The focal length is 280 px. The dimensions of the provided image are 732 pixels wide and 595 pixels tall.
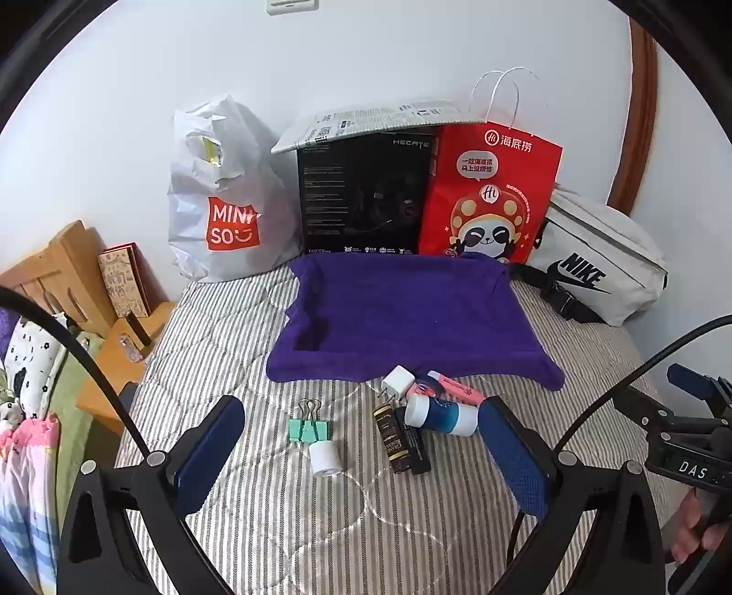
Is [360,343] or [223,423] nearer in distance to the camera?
[223,423]

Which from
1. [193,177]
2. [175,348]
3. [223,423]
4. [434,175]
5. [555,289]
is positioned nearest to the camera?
[223,423]

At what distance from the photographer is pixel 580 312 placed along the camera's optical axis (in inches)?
16.09

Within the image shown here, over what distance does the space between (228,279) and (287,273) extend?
0.359 feet

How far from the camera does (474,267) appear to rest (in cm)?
45.8

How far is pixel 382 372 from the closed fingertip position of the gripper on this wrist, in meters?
0.20

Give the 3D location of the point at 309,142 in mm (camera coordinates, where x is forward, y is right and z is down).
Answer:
(292, -64, -214)

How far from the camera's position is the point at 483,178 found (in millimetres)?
385

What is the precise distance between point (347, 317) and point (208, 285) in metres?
0.27

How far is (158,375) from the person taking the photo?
0.32 metres

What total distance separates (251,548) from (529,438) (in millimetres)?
271

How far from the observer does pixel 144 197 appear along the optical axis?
471 mm

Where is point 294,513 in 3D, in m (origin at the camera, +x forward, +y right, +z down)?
(0.221, -0.066, 0.192)

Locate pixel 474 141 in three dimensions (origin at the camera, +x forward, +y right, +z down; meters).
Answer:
(0.340, 0.171, -0.267)

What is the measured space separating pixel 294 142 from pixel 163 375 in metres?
0.36

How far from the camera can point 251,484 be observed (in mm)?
239

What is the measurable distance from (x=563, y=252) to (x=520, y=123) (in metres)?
0.26

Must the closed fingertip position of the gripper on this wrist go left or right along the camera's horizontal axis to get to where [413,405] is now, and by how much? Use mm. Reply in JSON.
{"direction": "right", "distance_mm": 53}

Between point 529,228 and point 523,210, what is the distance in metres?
0.04

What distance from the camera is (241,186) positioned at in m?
0.32

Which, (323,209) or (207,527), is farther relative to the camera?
(323,209)

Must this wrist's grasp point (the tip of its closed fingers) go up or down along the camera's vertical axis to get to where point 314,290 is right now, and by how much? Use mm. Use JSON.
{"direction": "up", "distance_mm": 76}

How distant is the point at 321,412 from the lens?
1.005 ft

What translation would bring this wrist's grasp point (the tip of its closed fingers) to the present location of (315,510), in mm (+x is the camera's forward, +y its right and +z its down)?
(95, -44, 153)

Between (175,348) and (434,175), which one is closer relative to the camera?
(175,348)

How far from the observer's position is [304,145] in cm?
29.6

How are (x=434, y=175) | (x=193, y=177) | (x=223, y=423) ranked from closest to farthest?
(x=223, y=423) → (x=193, y=177) → (x=434, y=175)
